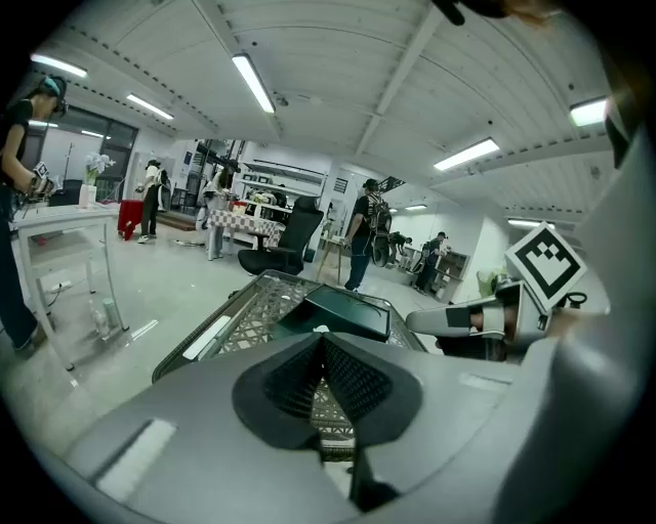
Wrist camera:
Point to any box. If something is missing from the image, reply absent.
Answer:
(x=337, y=313)
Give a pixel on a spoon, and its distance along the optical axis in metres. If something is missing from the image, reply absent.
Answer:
absent
